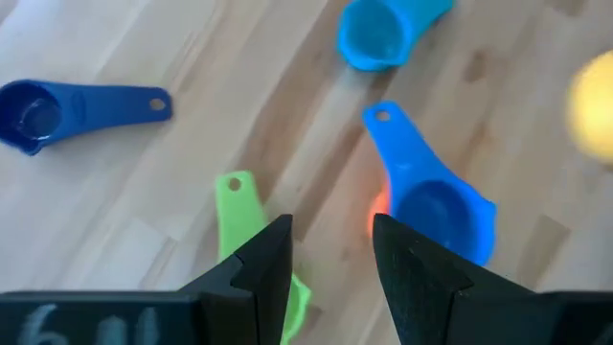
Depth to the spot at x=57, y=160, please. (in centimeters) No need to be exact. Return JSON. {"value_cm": 25}
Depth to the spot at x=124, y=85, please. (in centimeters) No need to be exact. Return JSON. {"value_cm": 26}
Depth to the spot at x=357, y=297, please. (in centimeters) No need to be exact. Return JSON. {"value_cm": 26}
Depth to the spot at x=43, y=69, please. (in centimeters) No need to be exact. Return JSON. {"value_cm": 26}
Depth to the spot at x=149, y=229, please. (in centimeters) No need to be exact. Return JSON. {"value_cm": 26}
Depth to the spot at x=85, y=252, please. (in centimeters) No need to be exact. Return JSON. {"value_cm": 25}
